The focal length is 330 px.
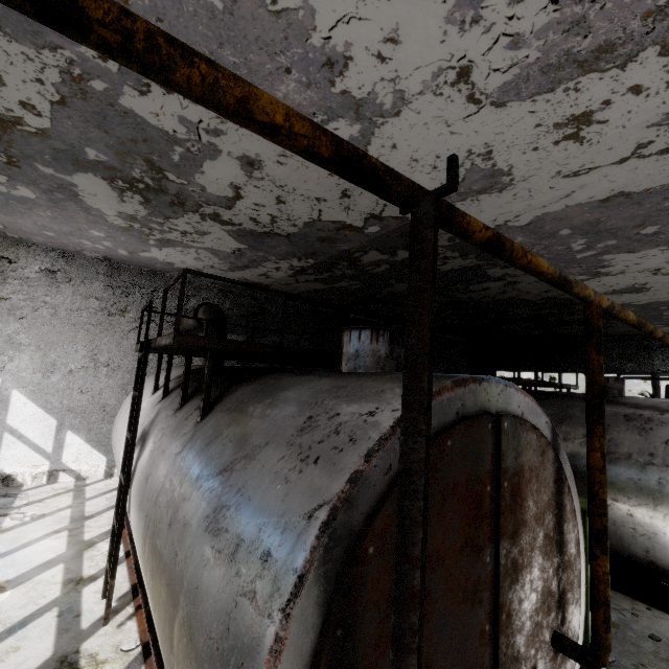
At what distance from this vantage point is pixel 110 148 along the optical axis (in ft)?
17.1

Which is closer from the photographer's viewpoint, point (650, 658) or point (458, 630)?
point (458, 630)

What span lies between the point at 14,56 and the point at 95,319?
8415 mm

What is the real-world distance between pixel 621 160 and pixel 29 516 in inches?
514

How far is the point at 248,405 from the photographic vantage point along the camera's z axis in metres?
3.38

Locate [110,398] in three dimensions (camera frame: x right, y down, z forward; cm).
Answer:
(-720, 206, 1074)

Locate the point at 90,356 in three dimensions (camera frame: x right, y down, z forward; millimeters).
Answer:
(-7667, 706, 10508)

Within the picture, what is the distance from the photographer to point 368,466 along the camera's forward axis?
1.80m

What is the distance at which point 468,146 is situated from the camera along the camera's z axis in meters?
4.57

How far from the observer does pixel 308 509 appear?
1.74 metres

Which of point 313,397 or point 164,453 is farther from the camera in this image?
point 164,453

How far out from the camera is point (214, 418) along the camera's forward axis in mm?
3570

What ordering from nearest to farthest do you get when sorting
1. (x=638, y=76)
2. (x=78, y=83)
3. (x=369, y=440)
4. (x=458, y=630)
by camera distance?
(x=369, y=440) → (x=458, y=630) → (x=638, y=76) → (x=78, y=83)

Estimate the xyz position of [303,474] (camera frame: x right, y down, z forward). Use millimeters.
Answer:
(-183, 827, 1983)

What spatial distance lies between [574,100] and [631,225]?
12.8ft

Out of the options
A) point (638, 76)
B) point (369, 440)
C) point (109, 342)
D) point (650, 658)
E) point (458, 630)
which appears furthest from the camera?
point (109, 342)

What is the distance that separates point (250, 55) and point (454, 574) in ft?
16.1

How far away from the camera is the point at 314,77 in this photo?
12.1 feet

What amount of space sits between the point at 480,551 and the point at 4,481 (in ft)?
41.0

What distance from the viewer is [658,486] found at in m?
5.96

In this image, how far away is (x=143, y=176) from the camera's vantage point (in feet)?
19.3

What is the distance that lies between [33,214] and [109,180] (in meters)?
3.42

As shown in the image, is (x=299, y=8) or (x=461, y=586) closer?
(x=461, y=586)
